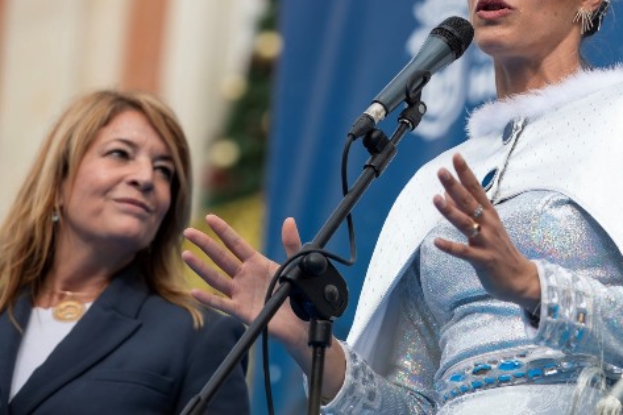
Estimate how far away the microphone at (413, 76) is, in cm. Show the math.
Edges: (468, 20), (352, 137)
Actual size across the view ≈ 28.7 cm
Size in the image = sqrt((468 - 352)^2 + (137 - 20)^2) = 165 px
Focal length ≈ 2960 px
Depth = focal length * actual size / size in the image = 2960 * 28.7 / 165 = 514.9 cm
